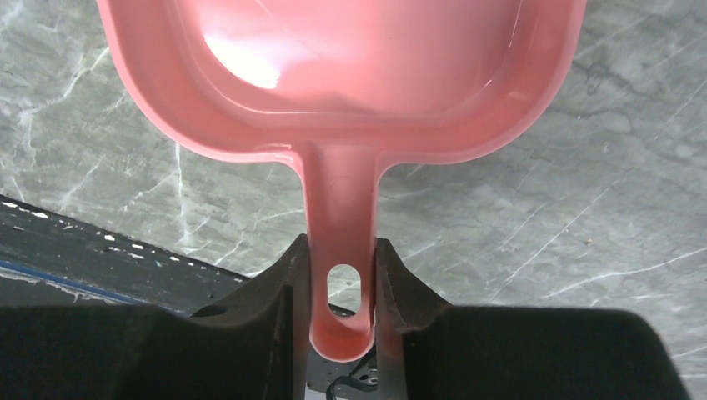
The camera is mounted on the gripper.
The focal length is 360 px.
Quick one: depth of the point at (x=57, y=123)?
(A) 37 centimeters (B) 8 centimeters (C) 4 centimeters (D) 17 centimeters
(D)
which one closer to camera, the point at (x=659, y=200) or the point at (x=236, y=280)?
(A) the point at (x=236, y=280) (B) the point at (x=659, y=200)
(B)
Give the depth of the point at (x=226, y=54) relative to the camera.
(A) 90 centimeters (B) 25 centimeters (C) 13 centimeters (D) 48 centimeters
(C)
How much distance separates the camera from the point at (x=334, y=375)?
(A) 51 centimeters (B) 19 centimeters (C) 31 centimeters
(C)
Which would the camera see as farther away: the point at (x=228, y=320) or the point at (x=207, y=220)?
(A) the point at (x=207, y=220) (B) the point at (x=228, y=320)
(A)
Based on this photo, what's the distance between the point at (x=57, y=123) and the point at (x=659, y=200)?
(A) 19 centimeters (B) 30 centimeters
(B)
